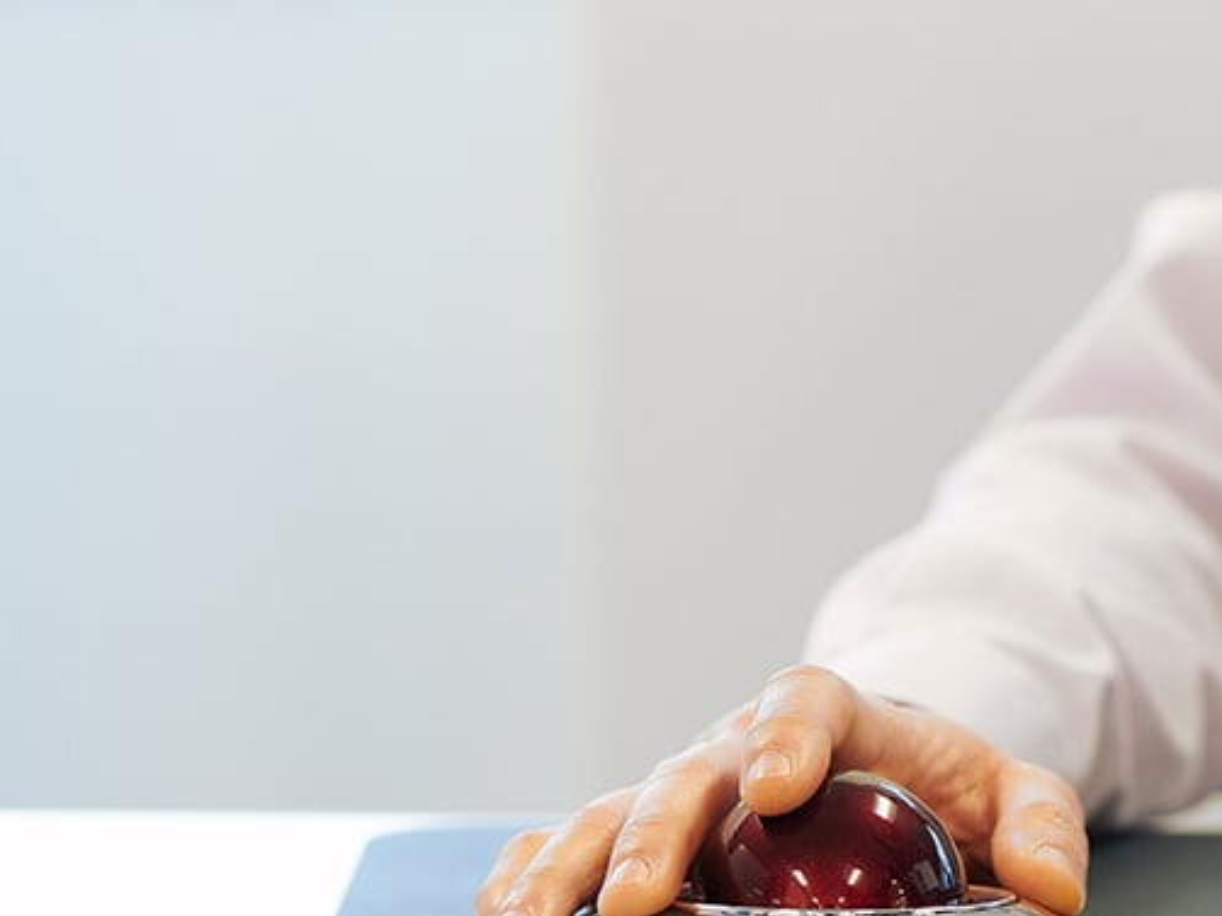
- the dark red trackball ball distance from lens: 0.758 meters
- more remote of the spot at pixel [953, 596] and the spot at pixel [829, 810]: the spot at pixel [953, 596]
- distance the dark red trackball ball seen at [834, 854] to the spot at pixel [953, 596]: 0.321 meters
